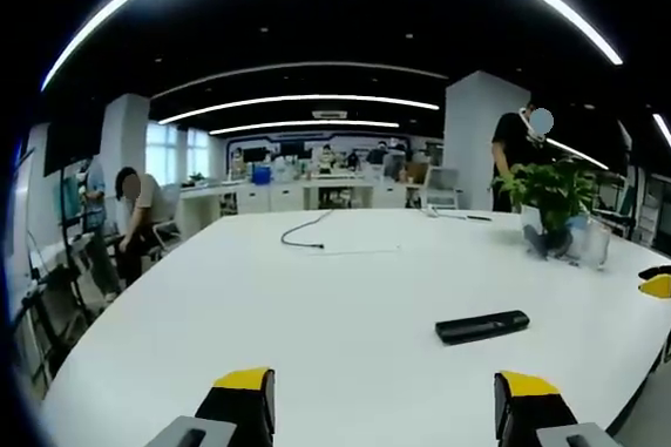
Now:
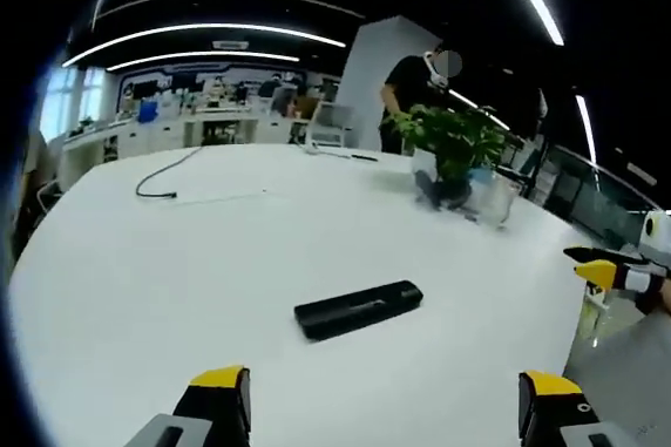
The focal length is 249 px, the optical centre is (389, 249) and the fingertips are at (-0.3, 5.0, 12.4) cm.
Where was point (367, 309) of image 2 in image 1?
[488, 327]
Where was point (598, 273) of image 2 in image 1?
[658, 286]
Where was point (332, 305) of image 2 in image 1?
[462, 323]
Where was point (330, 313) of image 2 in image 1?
[460, 328]
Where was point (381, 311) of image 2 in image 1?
[498, 330]
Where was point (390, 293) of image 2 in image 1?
[505, 318]
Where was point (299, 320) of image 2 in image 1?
[439, 332]
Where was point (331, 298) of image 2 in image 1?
[461, 319]
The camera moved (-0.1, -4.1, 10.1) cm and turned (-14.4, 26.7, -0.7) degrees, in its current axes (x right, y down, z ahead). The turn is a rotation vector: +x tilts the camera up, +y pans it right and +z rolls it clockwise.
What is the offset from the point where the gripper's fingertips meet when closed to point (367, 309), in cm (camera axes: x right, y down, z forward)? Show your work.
Match in image 1: (488, 327)
Lens distortion: too large to triangulate
Estimated depth ≈ 25.7 cm
Right of the camera = (x − centre x) × depth ÷ focal length = (367 − 389) × 25.7 ÷ 249 = -2.3 cm
Down from the camera = (y − centre y) × depth ÷ focal length = (309 − 249) × 25.7 ÷ 249 = 6.2 cm
Offset = (right, down, depth) − fingertips = (-2.3, 6.2, 25.7) − (-0.3, 5.0, 12.4) = (-2.0, 1.2, 13.3) cm
Would the fingertips close on that exact spot? no
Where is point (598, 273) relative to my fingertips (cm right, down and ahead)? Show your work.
Match in image 1: (658, 286)
Lens distortion: too large to triangulate
Estimated depth ≈ 19.5 cm
Right of the camera ≈ 22.4 cm
Down from the camera ≈ 2.6 cm
Offset = (right, down, depth) − fingertips = (22.4, 2.6, 19.5) − (-0.3, 5.0, 12.4) = (22.7, -2.4, 7.1) cm
Would the fingertips close on that exact spot? no
